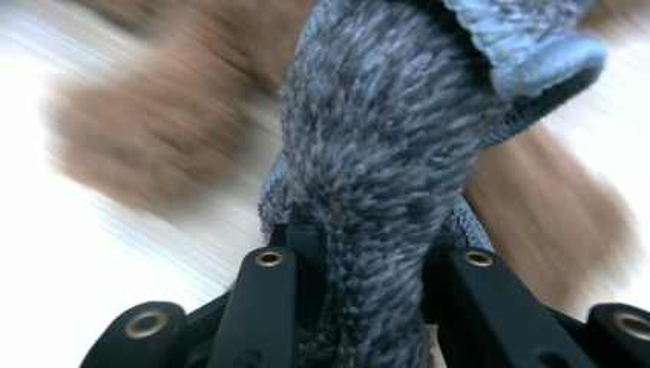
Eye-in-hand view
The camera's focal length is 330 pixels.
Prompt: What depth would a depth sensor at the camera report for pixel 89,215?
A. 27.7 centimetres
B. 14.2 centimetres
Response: B

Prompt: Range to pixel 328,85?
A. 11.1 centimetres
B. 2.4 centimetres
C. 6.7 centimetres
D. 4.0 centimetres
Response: C

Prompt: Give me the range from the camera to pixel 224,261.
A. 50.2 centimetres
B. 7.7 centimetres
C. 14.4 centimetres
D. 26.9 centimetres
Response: C

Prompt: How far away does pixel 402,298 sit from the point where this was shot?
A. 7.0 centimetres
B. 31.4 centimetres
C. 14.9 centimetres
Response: A

